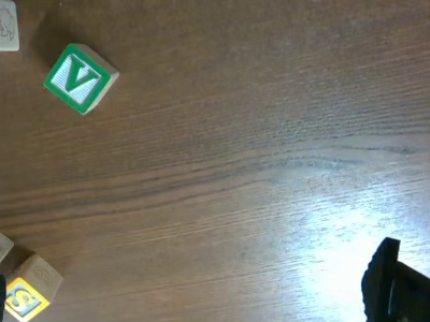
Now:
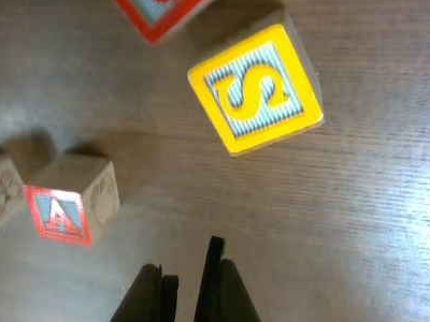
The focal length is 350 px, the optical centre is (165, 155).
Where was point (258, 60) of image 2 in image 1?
[17, 289]
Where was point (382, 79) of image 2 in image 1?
[85, 270]
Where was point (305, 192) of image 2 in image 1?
out of view
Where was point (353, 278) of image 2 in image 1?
out of view
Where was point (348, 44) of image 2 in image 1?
[66, 260]
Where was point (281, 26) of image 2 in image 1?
[20, 278]
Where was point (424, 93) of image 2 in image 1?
[102, 272]
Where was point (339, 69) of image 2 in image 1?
[67, 270]
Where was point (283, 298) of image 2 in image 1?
out of view
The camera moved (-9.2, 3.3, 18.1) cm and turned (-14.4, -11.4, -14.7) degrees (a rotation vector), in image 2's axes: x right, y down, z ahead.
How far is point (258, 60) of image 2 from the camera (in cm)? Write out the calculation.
Match in image 1: (17, 289)
Lens distortion: small
Without the rotation = (17, 289) rotated by (14.4, 11.4, 14.7) degrees = (83, 162)
Parallax in x = 83 - 258 = -175 px
Pixels from centre = 83 - 165 = -82 px
Depth = (focal length · move right - pixels from centre · move ahead) / parallax = (350 · (-9.2) - (-82) · 18.1) / (-175) = (-3220 - (-1484.2)) / (-175) = -1735.8 / (-175) = 9.9 cm
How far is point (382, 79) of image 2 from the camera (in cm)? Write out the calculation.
Match in image 1: (85, 270)
Lens distortion: small
Without the rotation = (85, 270) rotated by (14.4, 11.4, 14.7) degrees = (144, 163)
Parallax in x = 144 - 382 = -238 px
Pixels from centre = 144 - 165 = -21 px
Depth = (focal length · move right - pixels from centre · move ahead) / parallax = (350 · (-9.2) - (-21) · 18.1) / (-238) = (-3220 - (-380.1)) / (-238) = -2839.9 / (-238) = 11.9 cm
